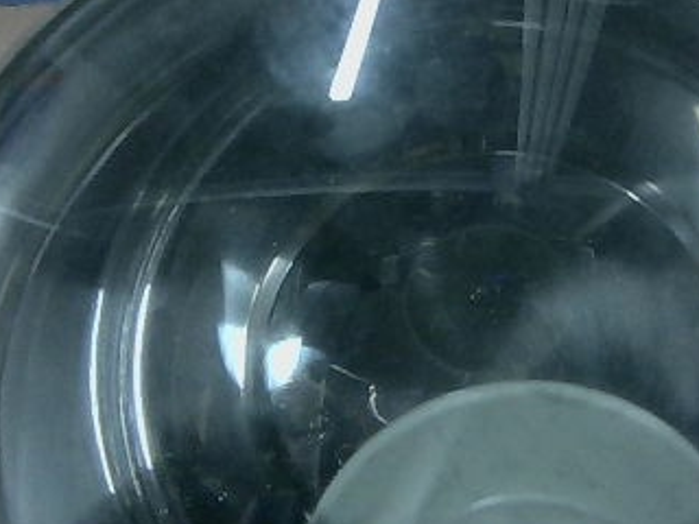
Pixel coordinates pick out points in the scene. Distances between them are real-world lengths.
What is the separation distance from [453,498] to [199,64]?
0.095 metres

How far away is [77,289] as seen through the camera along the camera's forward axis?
21.5cm

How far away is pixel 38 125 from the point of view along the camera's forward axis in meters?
0.186

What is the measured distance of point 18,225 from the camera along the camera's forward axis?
193 millimetres

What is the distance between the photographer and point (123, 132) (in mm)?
195

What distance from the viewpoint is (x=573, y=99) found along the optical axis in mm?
233

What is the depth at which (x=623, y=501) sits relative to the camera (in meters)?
0.139

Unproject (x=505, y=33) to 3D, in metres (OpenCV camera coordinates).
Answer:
(0.033, -0.049, 0.213)

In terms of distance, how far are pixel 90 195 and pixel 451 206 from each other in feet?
0.327

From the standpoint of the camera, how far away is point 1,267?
19.5 cm

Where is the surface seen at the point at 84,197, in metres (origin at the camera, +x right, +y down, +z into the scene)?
(-0.051, -0.013, 0.200)

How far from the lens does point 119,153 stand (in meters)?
0.200

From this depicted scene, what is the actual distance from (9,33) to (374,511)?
21.8 centimetres

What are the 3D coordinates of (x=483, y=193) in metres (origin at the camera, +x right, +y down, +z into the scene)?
(0.035, -0.018, 0.261)

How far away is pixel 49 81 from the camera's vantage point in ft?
0.601
